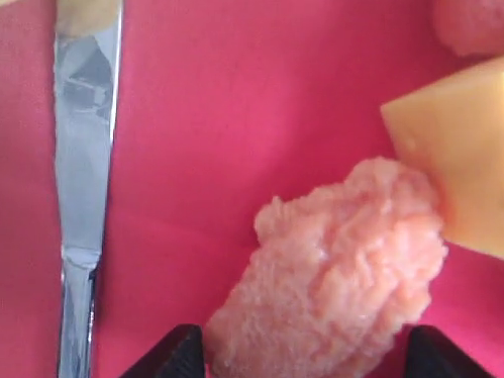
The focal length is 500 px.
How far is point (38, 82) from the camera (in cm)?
12.6
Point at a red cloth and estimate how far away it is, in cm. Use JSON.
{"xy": [249, 100], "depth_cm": 12.0}
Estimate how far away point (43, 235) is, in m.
0.136
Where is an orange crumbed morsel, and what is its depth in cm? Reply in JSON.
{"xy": [348, 258], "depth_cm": 9.9}
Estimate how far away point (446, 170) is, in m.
0.093
